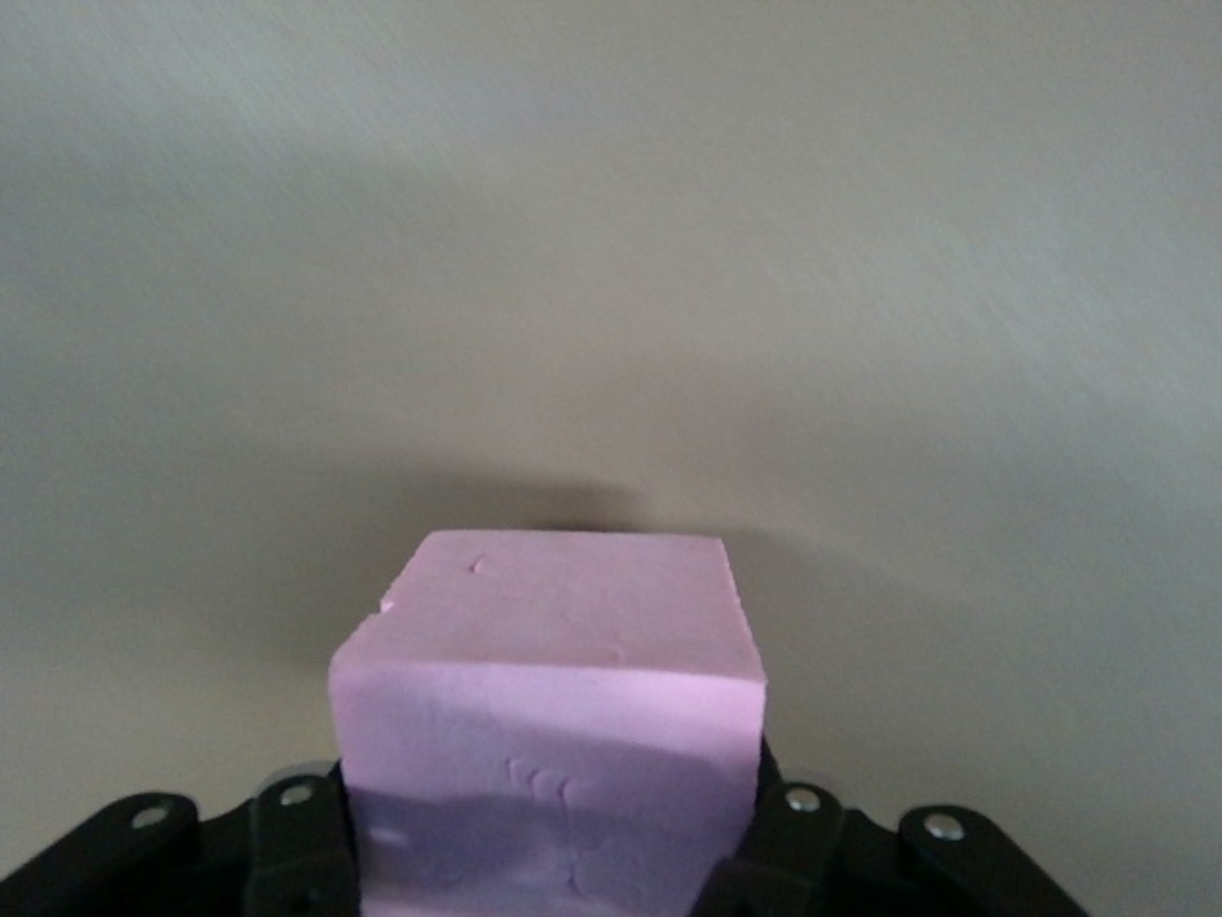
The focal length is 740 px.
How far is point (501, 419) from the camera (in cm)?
18.6
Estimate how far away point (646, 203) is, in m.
0.17
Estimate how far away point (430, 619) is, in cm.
11.6
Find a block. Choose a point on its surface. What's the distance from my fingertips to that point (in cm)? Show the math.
Where the fingertips would meet: at (570, 746), depth ~ 16.4 cm
Block: at (548, 696), depth ~ 10.5 cm
Ahead = object depth - fingertip depth = 10.5 - 16.4 = -5.9 cm
Right of the fingertips ~ 0.1 cm
Down from the fingertips ~ -3.0 cm
Distance = sqrt(ahead**2 + right**2 + down**2) = sqrt((-5.9)**2 + 0.1**2 + (-3.0)**2) = 6.6 cm
